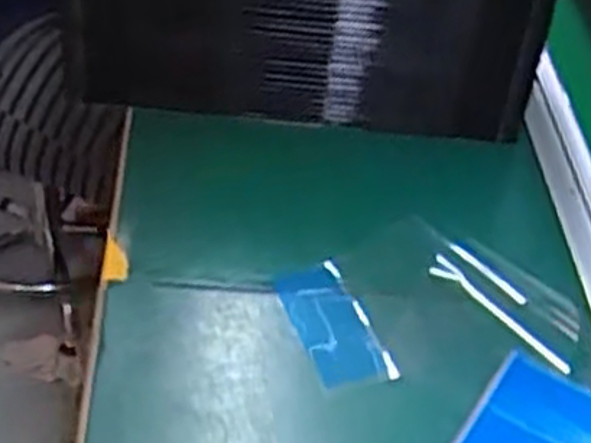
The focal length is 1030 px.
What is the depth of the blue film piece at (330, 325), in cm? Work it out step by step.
Opposite edges: (305, 270), (364, 383)
Real size ≈ 7.7 cm
Size in the image = √((364 − 305)² + (383 − 270)²) = 127 px
Distance from the camera = focal length × real size ÷ size in the image = 1030 × 7.7 ÷ 127 = 62.4 cm
